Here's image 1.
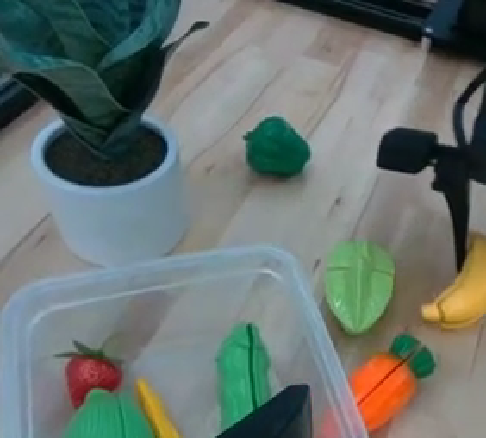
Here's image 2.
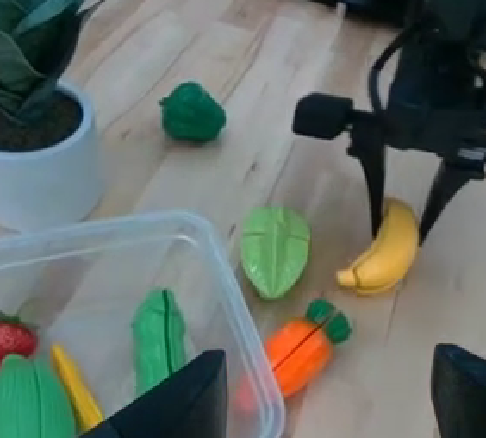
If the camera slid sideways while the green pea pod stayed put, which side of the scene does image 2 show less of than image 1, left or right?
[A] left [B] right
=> A
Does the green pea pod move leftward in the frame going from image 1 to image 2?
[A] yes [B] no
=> A
